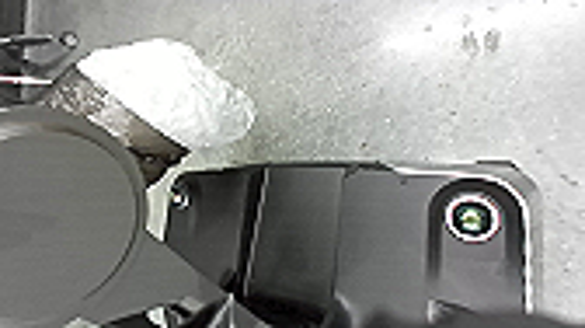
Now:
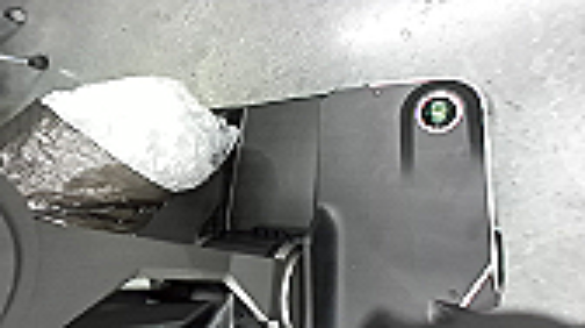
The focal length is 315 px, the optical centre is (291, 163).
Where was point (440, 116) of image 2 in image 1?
[472, 224]
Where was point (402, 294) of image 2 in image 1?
out of view
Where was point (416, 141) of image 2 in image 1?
[443, 244]
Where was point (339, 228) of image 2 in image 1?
[355, 327]
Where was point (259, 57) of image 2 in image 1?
[290, 100]
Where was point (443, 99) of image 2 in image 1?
[478, 205]
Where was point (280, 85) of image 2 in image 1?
[309, 131]
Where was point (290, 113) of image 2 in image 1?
[314, 180]
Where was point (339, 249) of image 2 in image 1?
out of view
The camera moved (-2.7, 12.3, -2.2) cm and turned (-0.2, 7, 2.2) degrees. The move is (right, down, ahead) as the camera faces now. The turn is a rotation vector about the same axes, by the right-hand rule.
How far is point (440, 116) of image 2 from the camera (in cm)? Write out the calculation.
Match in image 1: (472, 224)
Lens distortion: small
With the camera's turn undone = (472, 224) rotated by (0.2, -7, -2.2) degrees = (426, 213)
Parallax in y = 213 − 116 = 97 px
Pixels from centre = 213 − 163 = 50 px
Depth = (focal length × move down − pixels from centre × move ahead) / parallax = (315 × 12.3 − 50 × (-2.2)) / 97 = (3874.5 − (-110)) / 97 = 3984.5 / 97 = 41.1 cm
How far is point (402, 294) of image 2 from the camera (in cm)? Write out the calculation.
Match in image 1: out of view, so can't triangulate
Estimated depth ≈ 40.6 cm
